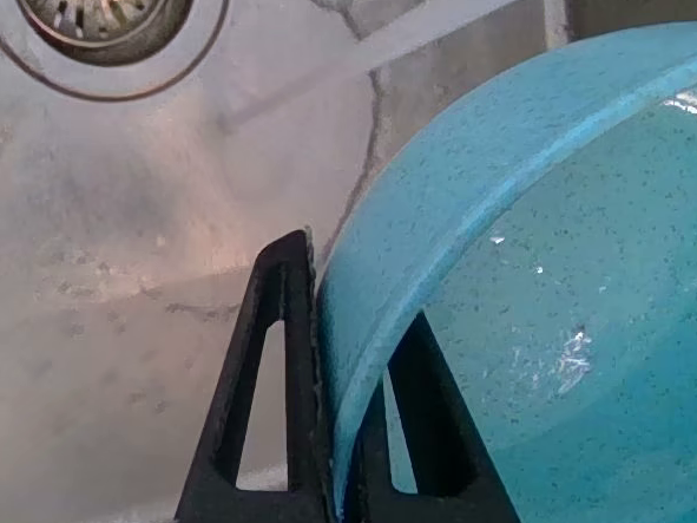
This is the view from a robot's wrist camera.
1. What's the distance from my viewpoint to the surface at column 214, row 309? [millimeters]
Approximately 407 millimeters.
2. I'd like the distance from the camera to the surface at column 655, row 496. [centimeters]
I'd say 16.0 centimeters.
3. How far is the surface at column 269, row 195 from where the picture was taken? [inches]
The camera is 16.3 inches from the surface at column 269, row 195.
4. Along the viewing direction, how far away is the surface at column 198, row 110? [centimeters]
The depth is 39.0 centimeters.
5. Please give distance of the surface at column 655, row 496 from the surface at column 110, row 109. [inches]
Approximately 11.8 inches.
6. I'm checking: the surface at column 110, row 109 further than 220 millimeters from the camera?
yes
